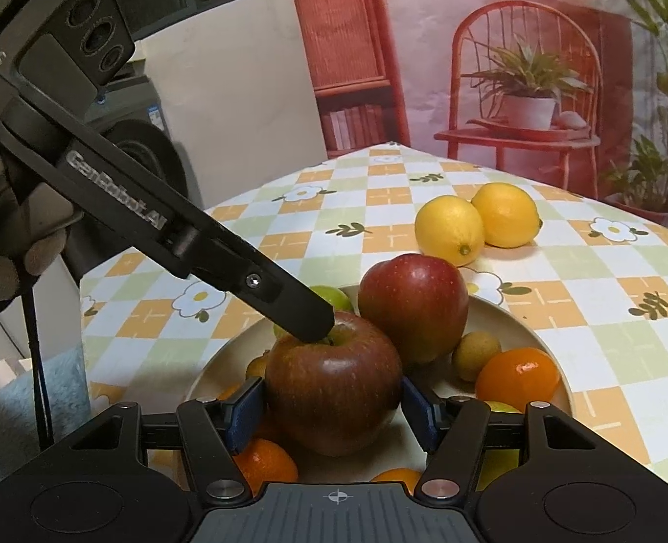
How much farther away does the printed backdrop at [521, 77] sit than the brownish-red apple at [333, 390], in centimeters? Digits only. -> 58.8
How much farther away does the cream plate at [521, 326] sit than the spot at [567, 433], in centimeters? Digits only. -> 11.6
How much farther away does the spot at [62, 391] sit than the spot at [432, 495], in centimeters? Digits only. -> 19.6
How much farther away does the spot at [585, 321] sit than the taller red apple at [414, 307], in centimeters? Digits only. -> 4.3
